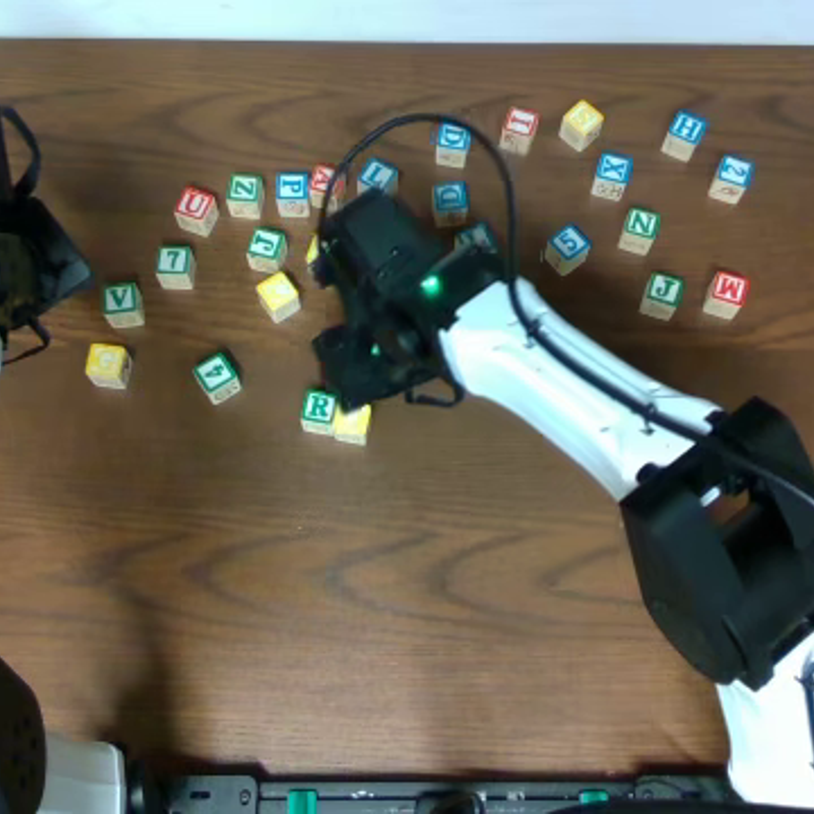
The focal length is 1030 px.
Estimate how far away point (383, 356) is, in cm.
76.6
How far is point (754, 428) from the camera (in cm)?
50.0
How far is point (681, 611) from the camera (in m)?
0.516
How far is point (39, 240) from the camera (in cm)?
70.9
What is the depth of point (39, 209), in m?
0.707
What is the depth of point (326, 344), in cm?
80.0
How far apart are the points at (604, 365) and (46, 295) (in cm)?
39.0
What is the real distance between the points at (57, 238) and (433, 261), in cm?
25.9
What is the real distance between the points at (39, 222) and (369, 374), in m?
0.263
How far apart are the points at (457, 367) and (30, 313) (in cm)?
30.5
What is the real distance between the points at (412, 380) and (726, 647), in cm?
37.4
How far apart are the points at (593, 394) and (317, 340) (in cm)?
30.7
